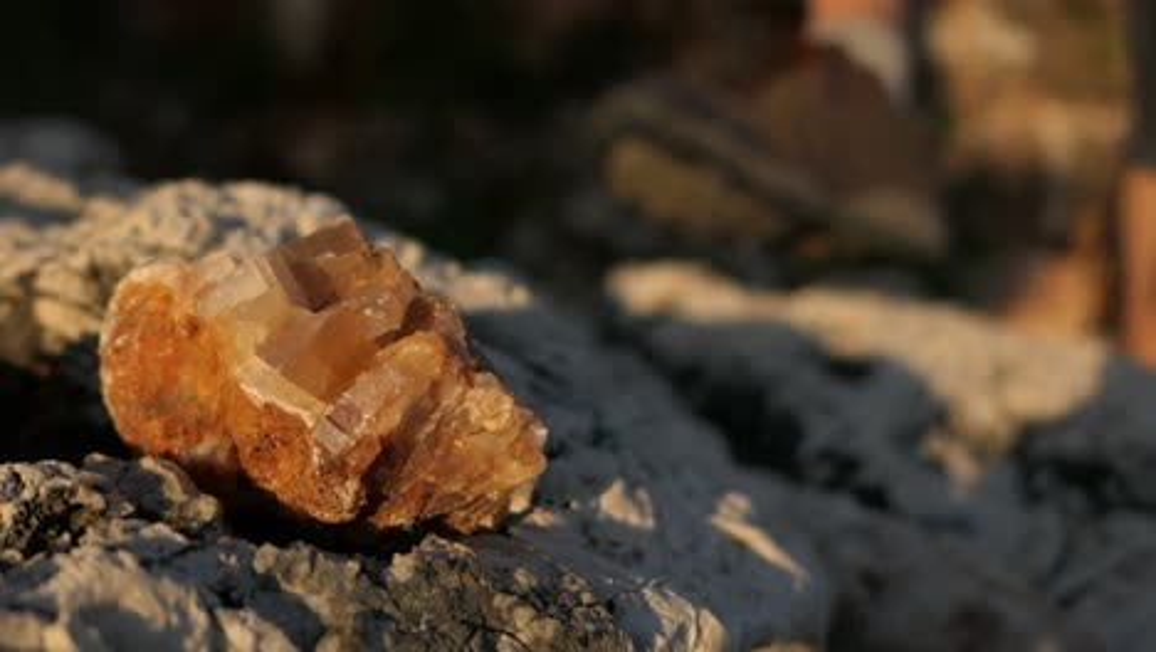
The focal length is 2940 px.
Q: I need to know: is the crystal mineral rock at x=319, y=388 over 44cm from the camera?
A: yes
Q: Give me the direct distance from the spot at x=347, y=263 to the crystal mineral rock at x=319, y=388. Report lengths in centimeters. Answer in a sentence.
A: I get 3.2cm.
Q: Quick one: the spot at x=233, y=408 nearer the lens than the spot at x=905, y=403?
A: yes
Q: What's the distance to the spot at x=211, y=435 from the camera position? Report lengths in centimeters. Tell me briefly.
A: Around 62.5cm.
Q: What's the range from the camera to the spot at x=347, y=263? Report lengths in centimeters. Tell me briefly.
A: Close to 62.1cm.
